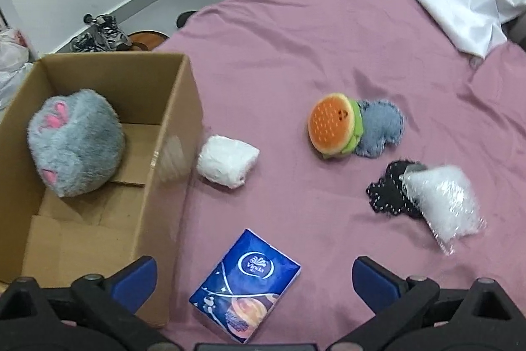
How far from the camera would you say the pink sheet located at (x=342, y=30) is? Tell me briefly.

Approximately 368 mm.

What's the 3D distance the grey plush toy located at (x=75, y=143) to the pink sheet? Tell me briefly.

345 mm

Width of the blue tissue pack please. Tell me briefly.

Best guess: 68 mm.

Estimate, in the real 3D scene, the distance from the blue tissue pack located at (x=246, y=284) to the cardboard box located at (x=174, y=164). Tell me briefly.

Somewhere around 95 mm.

